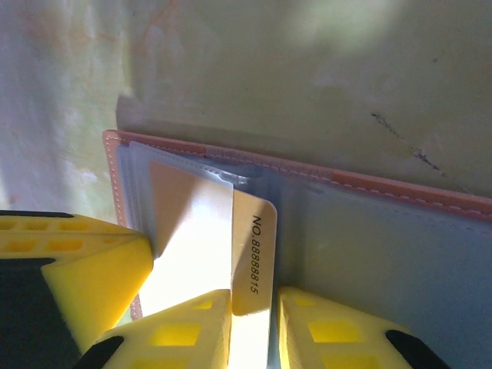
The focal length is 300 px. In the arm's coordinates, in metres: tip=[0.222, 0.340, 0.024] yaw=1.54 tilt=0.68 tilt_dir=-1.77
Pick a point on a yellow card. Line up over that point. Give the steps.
Yellow card: pixel (251, 257)
Going straight down, the gripper lands at: (253, 302)
Error right in the picture ≈ 0.000 m
Error up in the picture ≈ 0.017 m
Picture right, in the arm's axes = (cos(yaw), sin(yaw)) = (cos(1.54), sin(1.54)) = (0.031, 1.000)
Picture up, in the arm's axes = (-sin(yaw), cos(yaw)) = (-1.000, 0.031)
Move = error right × picture right + error up × picture up = 0.000 × (0.031, 1.000) + 0.017 × (-1.000, 0.031) = (-0.017, 0.001) m
New position = tip + move = (0.222, 0.340) + (-0.017, 0.001) = (0.205, 0.341) m
Length of the move = √((-0.017)² + 0.001²) = 0.017 m
Already lined up (within 0.02 m)? 0.017 < 0.02, so yes
